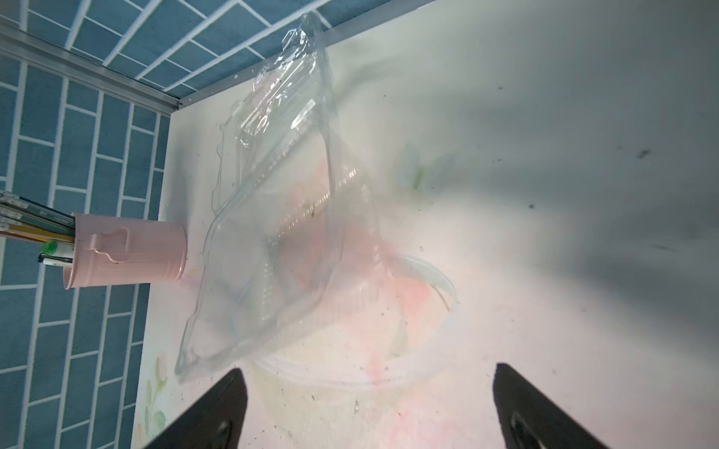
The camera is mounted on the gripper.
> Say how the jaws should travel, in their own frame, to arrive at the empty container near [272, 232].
9.9 centimetres to the left, then 3.5 centimetres down, then 18.0 centimetres forward
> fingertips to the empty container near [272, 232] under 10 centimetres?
no
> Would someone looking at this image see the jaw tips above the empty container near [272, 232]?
no
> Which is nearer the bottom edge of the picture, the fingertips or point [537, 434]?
point [537, 434]
